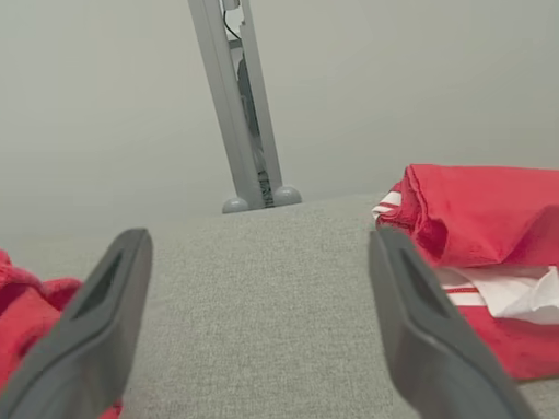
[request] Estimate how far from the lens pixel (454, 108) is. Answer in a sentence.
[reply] Pixel (454, 108) sits 695 millimeters from the camera.
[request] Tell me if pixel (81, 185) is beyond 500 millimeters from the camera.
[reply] Yes.
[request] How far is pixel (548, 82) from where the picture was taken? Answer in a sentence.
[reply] From the viewpoint of this photo, pixel (548, 82) is 676 millimeters away.
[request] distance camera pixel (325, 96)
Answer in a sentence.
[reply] Seen from the camera, pixel (325, 96) lies at a depth of 689 millimeters.
